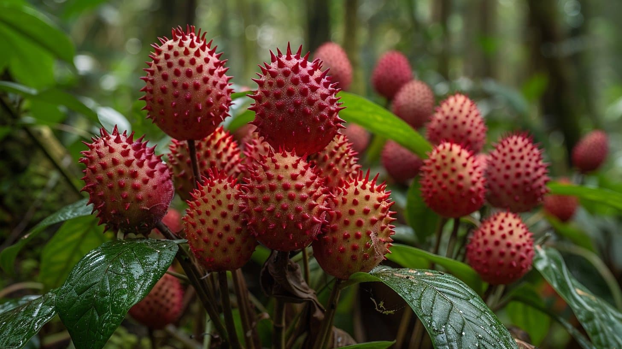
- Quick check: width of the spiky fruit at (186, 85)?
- 0.041 metres
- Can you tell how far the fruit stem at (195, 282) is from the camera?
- 0.294 metres
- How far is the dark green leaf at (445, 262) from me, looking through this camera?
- 0.339 metres
